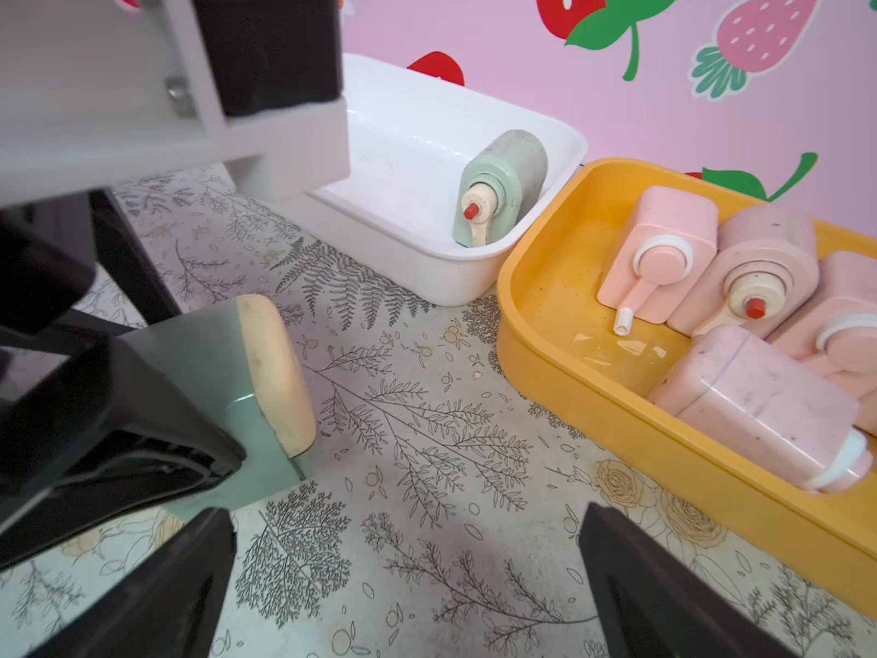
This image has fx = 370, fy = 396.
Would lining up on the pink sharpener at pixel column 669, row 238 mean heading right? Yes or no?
yes
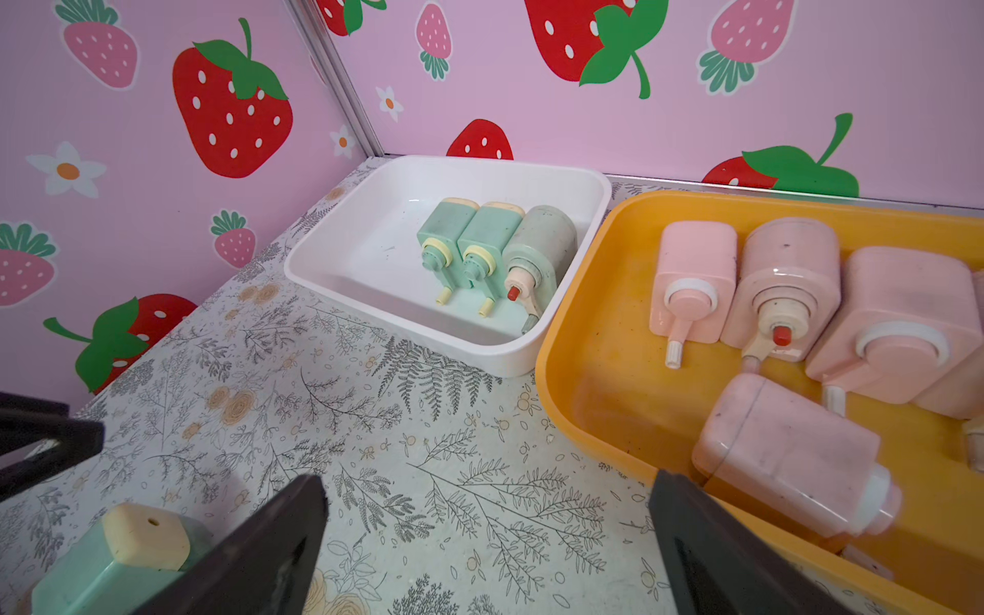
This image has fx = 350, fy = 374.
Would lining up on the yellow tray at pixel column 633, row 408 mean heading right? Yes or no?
yes
